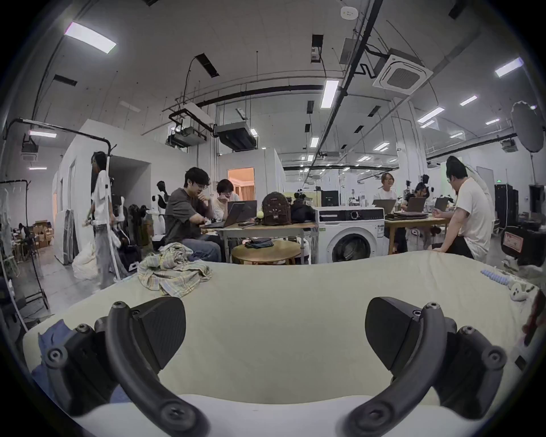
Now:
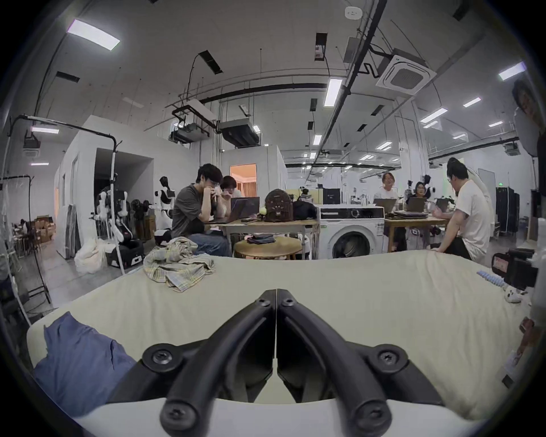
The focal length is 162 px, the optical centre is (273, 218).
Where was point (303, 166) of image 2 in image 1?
[301, 168]
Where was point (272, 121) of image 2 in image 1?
[269, 124]
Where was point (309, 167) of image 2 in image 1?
[307, 170]
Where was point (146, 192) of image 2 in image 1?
[144, 197]
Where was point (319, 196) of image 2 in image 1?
[317, 198]
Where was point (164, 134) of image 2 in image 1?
[161, 138]
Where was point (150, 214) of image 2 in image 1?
[147, 219]
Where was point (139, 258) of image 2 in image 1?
[136, 264]
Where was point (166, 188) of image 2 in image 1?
[163, 192]
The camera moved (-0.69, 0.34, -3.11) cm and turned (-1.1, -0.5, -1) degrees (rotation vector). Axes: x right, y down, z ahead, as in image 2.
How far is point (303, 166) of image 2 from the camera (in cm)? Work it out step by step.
Match in image 1: (301, 168)
Lens distortion: small
With the camera's turn undone = (301, 168) rotated by (1.1, 0.5, 1) degrees = (304, 165)
Shift in x = 304 - 303 = 1 px, too small to triangulate
Depth by eye ≈ 753.5 cm
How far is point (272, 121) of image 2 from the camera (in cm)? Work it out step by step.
Match in image 1: (269, 124)
Lens distortion: too large to triangulate
Depth by eye ≈ 641.5 cm
